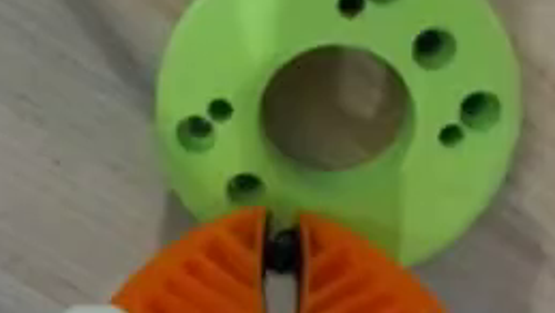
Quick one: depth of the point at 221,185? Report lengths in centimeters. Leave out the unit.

20.1

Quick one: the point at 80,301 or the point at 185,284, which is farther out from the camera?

point at 80,301

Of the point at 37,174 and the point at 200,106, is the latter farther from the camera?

no

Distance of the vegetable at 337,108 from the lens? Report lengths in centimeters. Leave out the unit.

21.1

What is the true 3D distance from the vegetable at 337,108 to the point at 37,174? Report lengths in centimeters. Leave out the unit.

8.7

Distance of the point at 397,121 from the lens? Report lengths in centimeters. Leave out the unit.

21.1

